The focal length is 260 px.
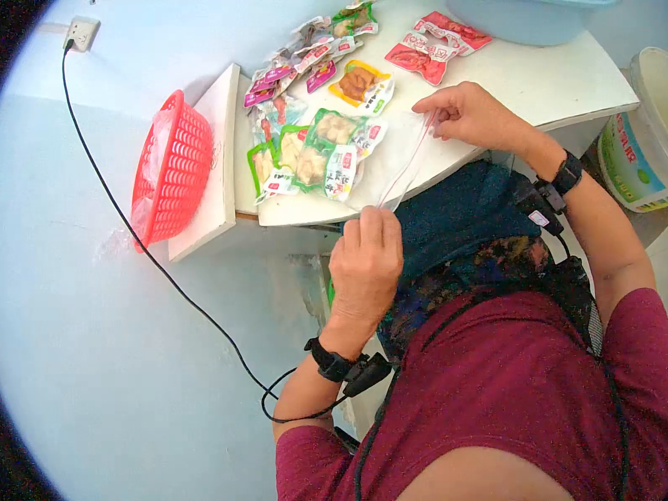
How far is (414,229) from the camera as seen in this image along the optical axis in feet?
1.499

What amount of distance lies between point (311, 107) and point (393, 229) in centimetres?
34.1

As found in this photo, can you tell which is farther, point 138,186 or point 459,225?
point 138,186

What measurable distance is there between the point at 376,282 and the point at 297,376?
0.176m

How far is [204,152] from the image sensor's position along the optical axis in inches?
16.81

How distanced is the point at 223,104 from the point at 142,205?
0.899 feet

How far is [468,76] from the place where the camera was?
27.3 cm

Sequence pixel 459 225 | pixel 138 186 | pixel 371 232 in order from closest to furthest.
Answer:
pixel 371 232 < pixel 459 225 < pixel 138 186

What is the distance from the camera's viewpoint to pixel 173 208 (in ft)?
1.333

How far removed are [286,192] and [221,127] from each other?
0.211 m

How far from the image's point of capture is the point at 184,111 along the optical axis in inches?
14.64

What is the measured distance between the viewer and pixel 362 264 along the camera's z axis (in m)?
0.235

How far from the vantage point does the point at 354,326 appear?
26.6cm

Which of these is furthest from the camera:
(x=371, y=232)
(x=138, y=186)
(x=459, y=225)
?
(x=138, y=186)

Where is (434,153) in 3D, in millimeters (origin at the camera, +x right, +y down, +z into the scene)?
(133, -131, 309)

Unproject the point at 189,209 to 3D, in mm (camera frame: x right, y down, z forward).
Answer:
(-285, -77, 443)

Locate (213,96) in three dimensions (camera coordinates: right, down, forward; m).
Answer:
(-0.310, -0.373, 0.500)

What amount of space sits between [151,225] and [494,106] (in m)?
0.535

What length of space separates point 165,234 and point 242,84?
401mm

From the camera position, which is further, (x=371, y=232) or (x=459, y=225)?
(x=459, y=225)

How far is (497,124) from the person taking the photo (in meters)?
0.202

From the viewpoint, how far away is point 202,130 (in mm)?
418
